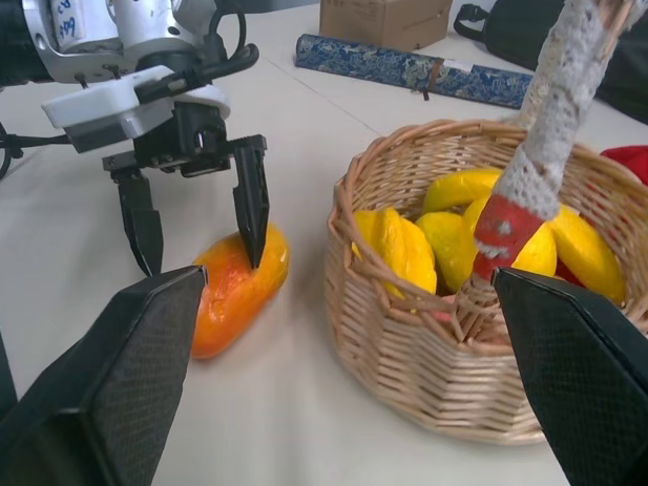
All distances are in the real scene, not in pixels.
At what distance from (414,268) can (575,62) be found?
164 mm

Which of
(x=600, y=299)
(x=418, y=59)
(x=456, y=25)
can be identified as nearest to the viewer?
(x=600, y=299)

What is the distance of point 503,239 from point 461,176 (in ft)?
0.569

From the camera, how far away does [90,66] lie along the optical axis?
26.1 centimetres

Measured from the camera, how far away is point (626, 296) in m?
0.259

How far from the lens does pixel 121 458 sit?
59mm

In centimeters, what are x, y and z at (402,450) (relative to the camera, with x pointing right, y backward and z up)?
(4.5, -23.6, -12.0)

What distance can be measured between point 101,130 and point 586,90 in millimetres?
192

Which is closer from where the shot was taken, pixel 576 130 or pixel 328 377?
pixel 576 130

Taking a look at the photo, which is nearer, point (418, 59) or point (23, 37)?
point (23, 37)

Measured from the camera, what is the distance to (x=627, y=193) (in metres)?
0.268

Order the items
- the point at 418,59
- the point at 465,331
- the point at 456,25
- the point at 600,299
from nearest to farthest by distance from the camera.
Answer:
1. the point at 600,299
2. the point at 465,331
3. the point at 418,59
4. the point at 456,25

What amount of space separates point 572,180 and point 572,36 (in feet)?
0.687

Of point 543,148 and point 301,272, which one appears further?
point 301,272

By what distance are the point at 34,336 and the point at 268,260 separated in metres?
0.167

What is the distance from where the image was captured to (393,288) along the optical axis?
0.199 metres

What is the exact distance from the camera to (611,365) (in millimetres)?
61

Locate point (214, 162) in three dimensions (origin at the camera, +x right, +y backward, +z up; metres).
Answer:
(-0.071, -0.268, 0.053)

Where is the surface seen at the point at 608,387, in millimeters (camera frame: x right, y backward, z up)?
(43, -62, -22)

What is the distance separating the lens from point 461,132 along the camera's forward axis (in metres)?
0.309

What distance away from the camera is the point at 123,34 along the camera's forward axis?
24.0 centimetres

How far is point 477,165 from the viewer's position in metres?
0.322

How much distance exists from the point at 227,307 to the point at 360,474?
4.82 inches
